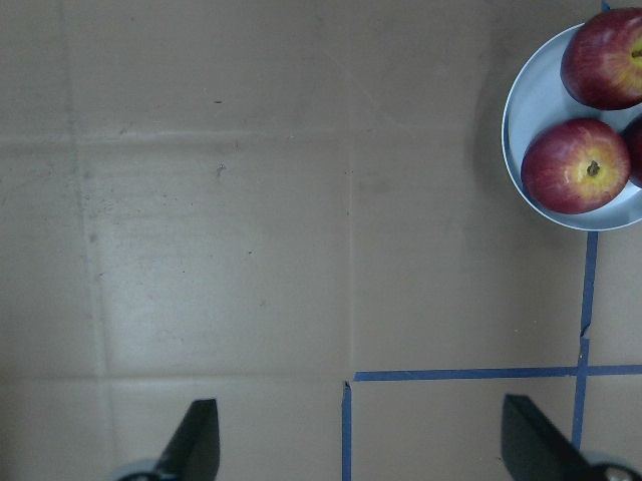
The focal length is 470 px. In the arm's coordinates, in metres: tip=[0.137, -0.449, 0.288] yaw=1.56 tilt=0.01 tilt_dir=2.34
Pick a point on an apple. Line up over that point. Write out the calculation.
Apple: at (576, 165)
Spot straight below the gripper: (335, 273)
Error right in the picture ≈ 0.189 m
Error up in the picture ≈ 0.093 m
Picture right, in the arm's axes = (cos(yaw), sin(yaw)) = (cos(1.56), sin(1.56)) = (0.011, 1.000)
Picture up, in the arm's axes = (-sin(yaw), cos(yaw)) = (-1.000, 0.011)
Move = error right × picture right + error up × picture up = 0.189 × (0.011, 1.000) + 0.093 × (-1.000, 0.011) = (-0.091, 0.190) m
Goal = tip + move = (0.137, -0.449) + (-0.091, 0.190) = (0.046, -0.259) m
Length of the move = √((-0.091)² + 0.190²) = 0.211 m
Lined up before the move (within 0.02 m)? 0.211 ≥ 0.02, so no
